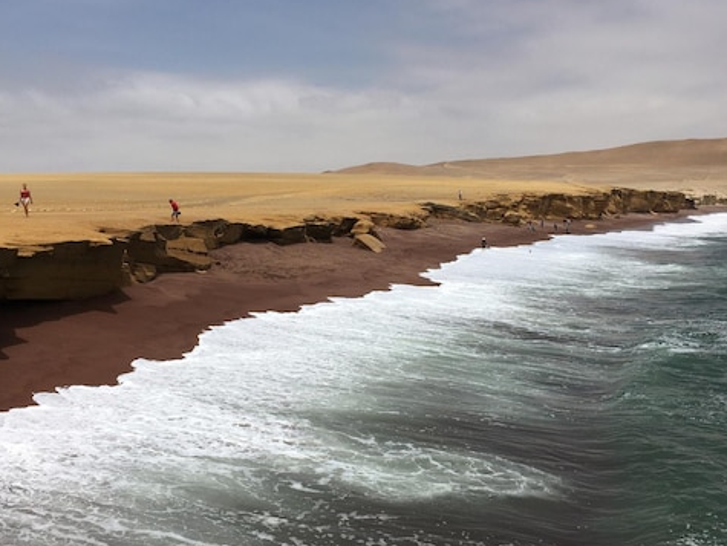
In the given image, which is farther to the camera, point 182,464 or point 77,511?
point 182,464

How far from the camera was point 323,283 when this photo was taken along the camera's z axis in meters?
26.8

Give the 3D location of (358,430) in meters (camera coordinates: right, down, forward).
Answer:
(-0.08, 2.76, 12.39)

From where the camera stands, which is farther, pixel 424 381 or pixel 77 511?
pixel 424 381

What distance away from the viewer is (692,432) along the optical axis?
13.0 m

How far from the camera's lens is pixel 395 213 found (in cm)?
4283

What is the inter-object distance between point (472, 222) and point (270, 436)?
1673 inches

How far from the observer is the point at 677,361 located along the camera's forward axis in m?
17.7

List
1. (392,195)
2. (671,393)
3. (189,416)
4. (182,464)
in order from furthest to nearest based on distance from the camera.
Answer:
(392,195) → (671,393) → (189,416) → (182,464)

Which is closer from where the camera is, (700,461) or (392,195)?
(700,461)

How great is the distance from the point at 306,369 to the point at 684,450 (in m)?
7.84

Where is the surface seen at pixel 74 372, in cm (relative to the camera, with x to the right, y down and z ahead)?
(-599, 206, 1472)

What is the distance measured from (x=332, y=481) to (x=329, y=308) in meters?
12.9

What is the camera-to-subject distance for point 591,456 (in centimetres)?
1197

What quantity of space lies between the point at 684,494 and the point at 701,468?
3.59ft

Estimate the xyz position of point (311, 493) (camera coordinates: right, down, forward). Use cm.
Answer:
(-73, 311, 996)

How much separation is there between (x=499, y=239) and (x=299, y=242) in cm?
2075

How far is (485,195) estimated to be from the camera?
63.6m

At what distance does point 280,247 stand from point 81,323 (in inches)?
530

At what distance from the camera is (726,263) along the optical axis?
133ft

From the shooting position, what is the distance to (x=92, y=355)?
51.9 ft

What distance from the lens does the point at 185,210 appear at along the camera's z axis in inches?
1469

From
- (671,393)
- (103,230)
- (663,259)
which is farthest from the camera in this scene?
(663,259)
